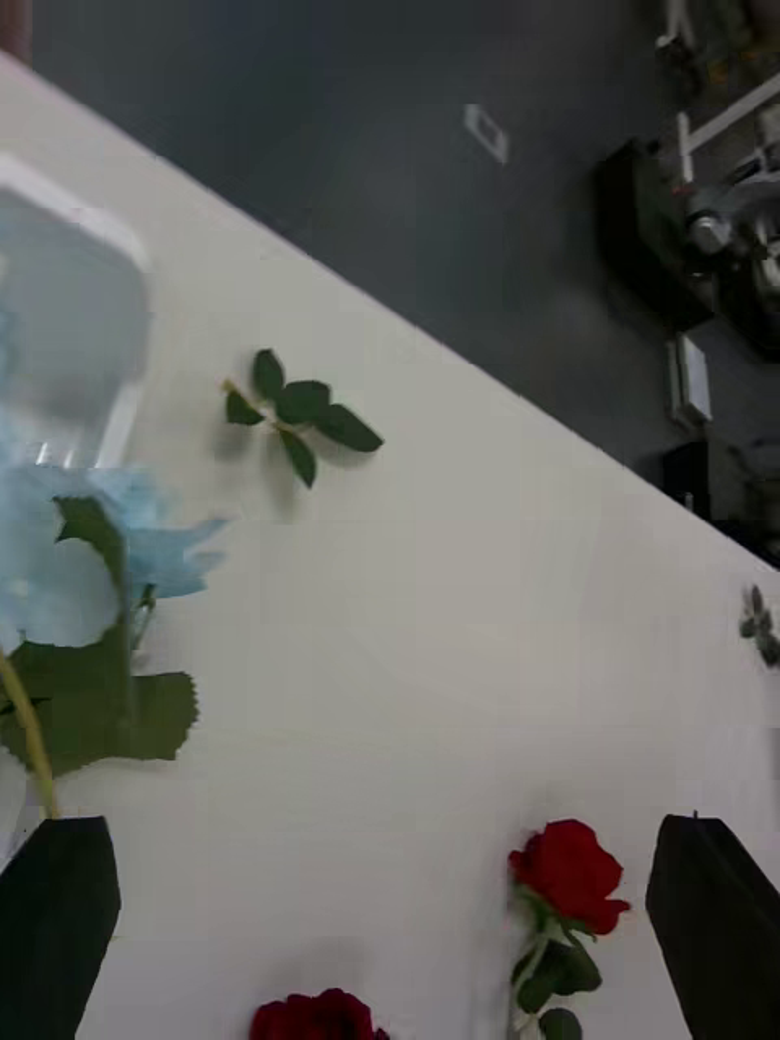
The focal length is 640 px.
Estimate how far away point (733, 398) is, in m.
3.349
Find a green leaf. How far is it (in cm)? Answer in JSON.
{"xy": [340, 424], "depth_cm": 49.0}
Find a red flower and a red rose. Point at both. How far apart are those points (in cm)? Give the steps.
Red flower: at (332, 1013), depth ≈ 35.4 cm
Red rose: at (567, 865), depth ≈ 47.6 cm
Difference in the image plane ≈ 16.8 cm
Depth difference = 47.6 − 35.4 = 12.2 cm
Total distance = √(difference in the image plane² + depth difference²) = √(16.8² + 12.2²) = 20.8 cm
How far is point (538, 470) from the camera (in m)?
0.664
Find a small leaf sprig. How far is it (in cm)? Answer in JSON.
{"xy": [291, 413], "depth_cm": 46.3}
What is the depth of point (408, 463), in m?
0.540
